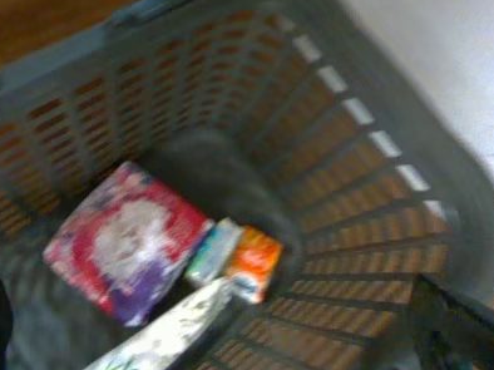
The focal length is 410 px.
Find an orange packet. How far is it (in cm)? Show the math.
Pixel: (255, 257)
Edges: (240, 296), (263, 233)
Size in pixels = √((263 - 240)² + (296 - 233)²) = 67 px
Real size ≈ 7.7 cm
Depth = focal length × real size / size in pixels = 410 × 7.7 / 67 = 47.1 cm
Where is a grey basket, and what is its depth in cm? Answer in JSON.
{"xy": [235, 55], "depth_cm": 39.5}
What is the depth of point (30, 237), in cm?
45.4
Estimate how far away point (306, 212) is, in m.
0.483
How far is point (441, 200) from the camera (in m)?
0.316
